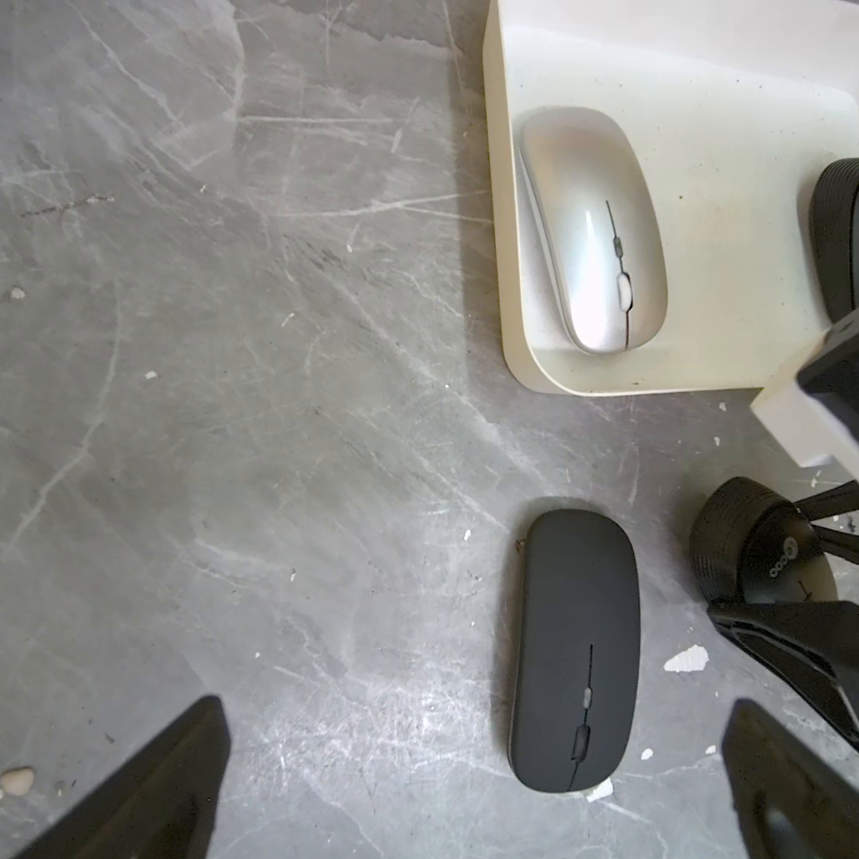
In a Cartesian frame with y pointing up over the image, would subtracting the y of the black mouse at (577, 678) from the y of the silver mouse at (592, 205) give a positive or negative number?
positive
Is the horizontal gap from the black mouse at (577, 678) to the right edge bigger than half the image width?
no
